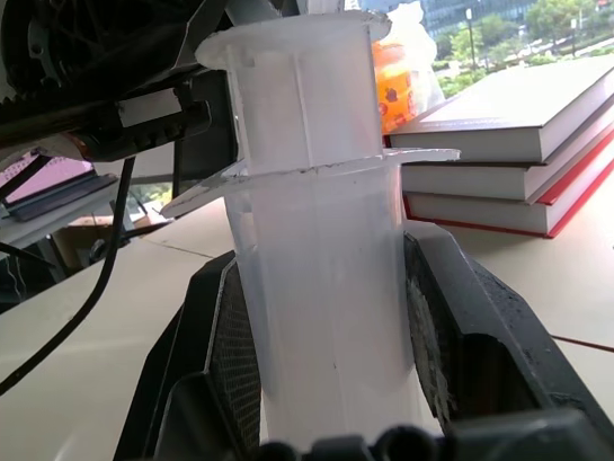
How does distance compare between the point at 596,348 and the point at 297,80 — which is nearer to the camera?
the point at 297,80

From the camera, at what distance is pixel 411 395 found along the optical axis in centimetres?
9.4

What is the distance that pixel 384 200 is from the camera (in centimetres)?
8.4

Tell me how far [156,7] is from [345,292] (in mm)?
75

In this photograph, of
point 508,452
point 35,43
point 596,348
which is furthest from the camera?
point 596,348

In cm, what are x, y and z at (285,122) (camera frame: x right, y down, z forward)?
(-0.4, -2.0, 8.1)

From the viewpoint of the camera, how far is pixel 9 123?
4.15 inches

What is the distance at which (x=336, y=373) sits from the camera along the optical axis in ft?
0.29

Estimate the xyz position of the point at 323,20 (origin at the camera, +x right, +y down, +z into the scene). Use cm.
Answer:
(0.3, -3.7, 7.8)

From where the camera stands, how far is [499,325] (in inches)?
2.52

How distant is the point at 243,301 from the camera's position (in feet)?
0.30

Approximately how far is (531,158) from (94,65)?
0.35m

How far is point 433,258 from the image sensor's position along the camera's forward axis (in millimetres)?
78

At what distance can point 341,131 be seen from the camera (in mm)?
82

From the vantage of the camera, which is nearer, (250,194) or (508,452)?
(508,452)

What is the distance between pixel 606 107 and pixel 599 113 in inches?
0.64

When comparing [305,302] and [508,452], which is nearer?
[508,452]

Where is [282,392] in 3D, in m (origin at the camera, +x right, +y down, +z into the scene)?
(-0.005, 0.034, 0.093)

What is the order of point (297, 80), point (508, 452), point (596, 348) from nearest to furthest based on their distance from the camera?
1. point (508, 452)
2. point (297, 80)
3. point (596, 348)

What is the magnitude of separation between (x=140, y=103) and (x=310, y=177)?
6.7 cm

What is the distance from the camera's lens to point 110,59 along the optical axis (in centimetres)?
10.2

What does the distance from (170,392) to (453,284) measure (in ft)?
0.15
